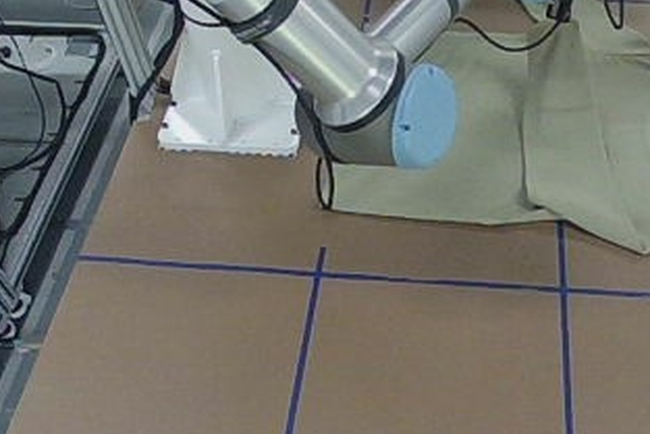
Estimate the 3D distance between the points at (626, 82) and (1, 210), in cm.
182.0
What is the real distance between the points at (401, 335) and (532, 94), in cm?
57.7
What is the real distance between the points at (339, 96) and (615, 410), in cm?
60.0
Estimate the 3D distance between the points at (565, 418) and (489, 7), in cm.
99.0
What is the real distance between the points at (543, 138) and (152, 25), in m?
0.728
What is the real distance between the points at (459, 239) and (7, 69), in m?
2.088
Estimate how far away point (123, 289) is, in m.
1.231
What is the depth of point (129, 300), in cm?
122.0
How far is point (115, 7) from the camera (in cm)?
129.5
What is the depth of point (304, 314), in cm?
120.8
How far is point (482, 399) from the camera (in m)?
1.122
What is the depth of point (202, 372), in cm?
114.8
